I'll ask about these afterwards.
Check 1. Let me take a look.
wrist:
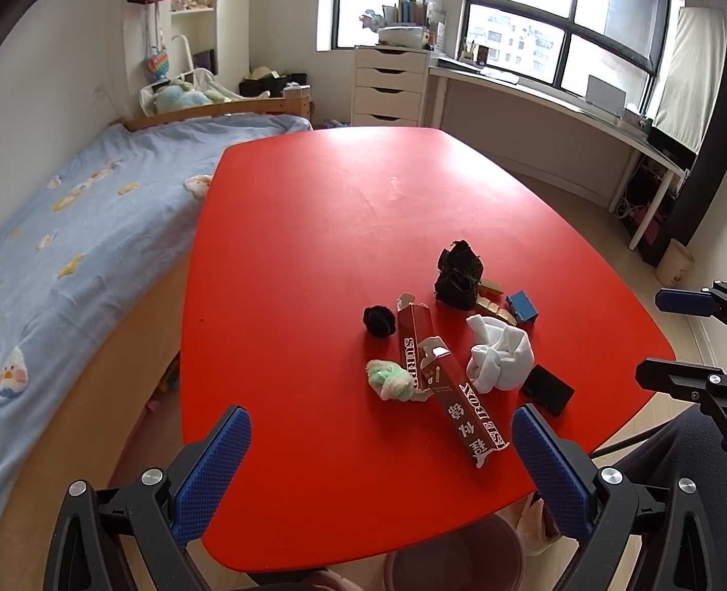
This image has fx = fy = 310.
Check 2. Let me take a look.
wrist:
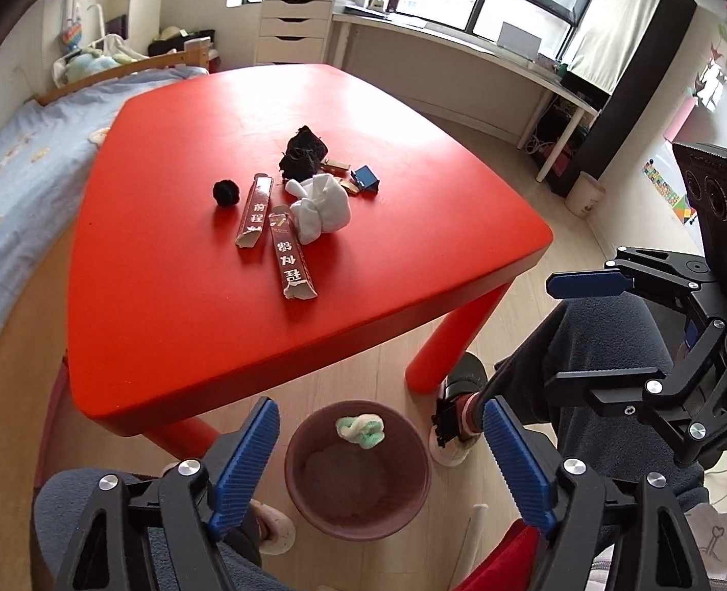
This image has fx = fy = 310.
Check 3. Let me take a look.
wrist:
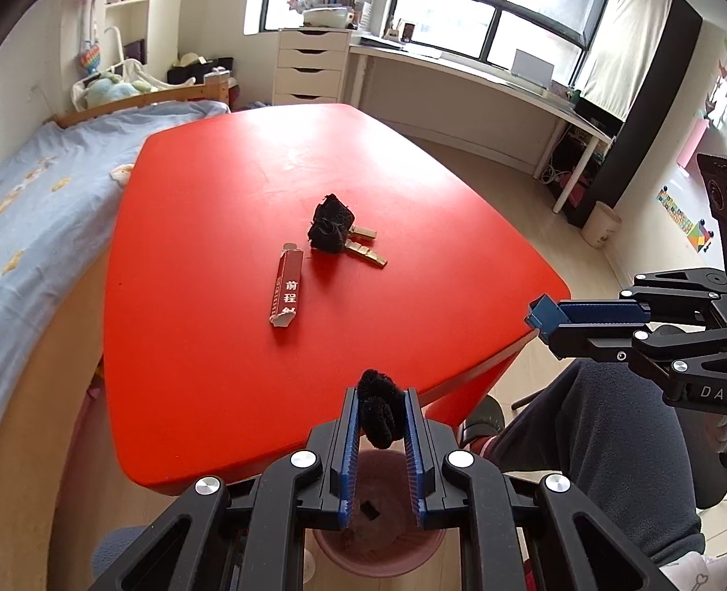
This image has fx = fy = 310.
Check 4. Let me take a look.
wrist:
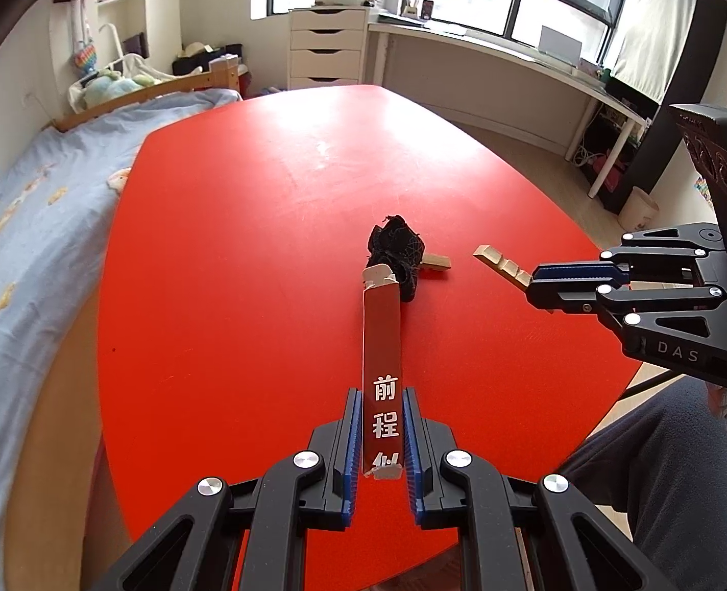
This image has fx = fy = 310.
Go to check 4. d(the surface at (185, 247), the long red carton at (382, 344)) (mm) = 228
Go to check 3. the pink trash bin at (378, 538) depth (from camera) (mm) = 479
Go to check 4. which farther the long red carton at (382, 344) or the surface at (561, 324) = surface at (561, 324)
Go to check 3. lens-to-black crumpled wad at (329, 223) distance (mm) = 299
